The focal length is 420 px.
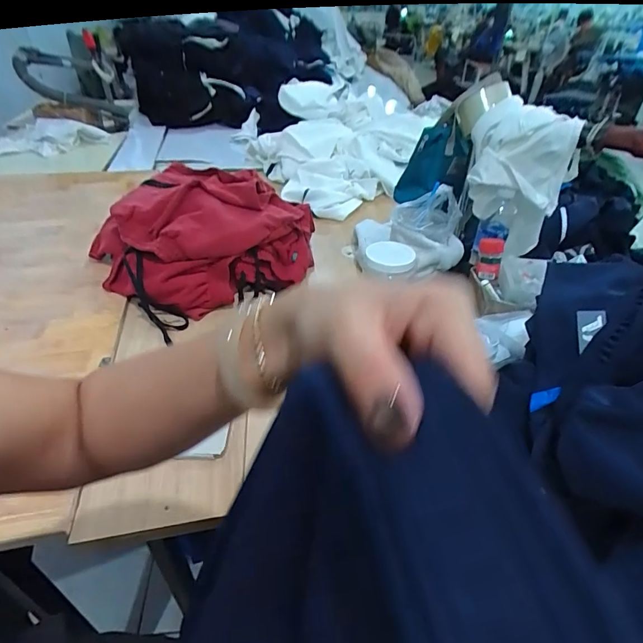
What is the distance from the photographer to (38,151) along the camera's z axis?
4.475ft

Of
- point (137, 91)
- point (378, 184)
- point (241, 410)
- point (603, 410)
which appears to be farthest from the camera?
point (137, 91)

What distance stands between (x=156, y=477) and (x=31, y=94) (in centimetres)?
155.5

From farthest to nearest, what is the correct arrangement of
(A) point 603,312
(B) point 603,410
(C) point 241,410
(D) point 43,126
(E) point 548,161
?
(D) point 43,126 → (E) point 548,161 → (A) point 603,312 → (B) point 603,410 → (C) point 241,410

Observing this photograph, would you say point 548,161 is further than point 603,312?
Yes

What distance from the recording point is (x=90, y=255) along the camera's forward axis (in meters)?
0.900

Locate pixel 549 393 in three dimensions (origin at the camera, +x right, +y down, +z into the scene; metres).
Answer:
(0.239, 0.076, 0.438)

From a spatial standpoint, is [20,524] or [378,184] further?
[378,184]

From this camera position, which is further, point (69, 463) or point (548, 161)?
point (548, 161)

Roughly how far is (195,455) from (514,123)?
0.758 meters

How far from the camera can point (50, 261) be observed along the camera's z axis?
907mm

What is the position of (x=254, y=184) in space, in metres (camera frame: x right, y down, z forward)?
(-0.135, -0.276, 0.841)

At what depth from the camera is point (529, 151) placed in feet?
2.410

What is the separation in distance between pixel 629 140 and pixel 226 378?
2.500 feet

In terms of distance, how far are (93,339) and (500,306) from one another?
68.0 cm

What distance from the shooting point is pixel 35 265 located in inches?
34.41

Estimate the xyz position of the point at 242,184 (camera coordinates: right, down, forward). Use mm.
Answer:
(-160, -279, 853)

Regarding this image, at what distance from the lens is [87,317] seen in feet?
2.424

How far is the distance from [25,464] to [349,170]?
1115 mm

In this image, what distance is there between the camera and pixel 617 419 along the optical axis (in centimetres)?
33.7

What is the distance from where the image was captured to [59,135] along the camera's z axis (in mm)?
1498

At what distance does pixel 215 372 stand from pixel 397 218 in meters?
0.699

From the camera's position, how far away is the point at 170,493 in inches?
20.24
